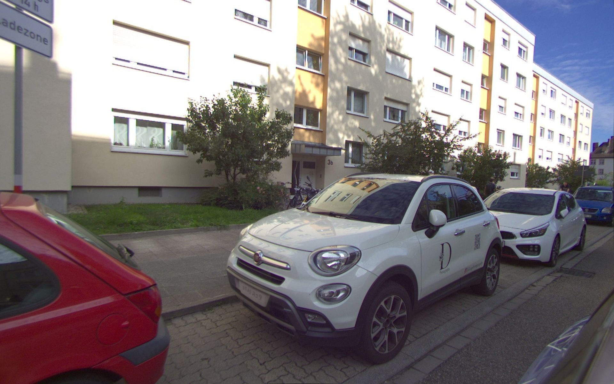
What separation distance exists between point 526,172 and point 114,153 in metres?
35.7

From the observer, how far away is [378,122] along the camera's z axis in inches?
720

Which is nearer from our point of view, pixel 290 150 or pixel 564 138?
pixel 290 150

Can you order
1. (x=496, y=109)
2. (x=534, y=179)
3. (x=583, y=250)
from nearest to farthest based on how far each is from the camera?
(x=583, y=250), (x=496, y=109), (x=534, y=179)

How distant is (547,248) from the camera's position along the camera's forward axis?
19.4ft

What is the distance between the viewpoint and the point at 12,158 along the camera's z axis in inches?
285

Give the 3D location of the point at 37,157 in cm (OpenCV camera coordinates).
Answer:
(-627, -70, 750)

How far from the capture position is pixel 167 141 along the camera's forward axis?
38.6 ft

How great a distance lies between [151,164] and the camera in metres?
11.3

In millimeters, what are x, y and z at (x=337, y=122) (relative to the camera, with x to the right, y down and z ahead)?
(1806, -3271, 16417)

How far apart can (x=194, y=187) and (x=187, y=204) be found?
144 centimetres

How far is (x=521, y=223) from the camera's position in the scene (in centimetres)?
613

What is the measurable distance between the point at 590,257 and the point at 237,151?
348 inches

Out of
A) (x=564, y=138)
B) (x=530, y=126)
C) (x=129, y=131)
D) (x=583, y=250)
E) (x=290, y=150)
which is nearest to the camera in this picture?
(x=583, y=250)

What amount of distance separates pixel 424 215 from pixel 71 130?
10608mm

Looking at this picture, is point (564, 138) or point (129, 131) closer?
point (129, 131)

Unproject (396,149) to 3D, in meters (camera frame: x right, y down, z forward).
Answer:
(4.52, -1.82, 15.40)

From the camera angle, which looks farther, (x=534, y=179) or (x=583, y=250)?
(x=534, y=179)

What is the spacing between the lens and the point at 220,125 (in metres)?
10.4

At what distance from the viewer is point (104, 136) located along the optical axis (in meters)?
10.4

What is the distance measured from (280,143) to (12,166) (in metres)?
7.48

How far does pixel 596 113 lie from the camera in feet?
183

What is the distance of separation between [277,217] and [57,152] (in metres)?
7.29
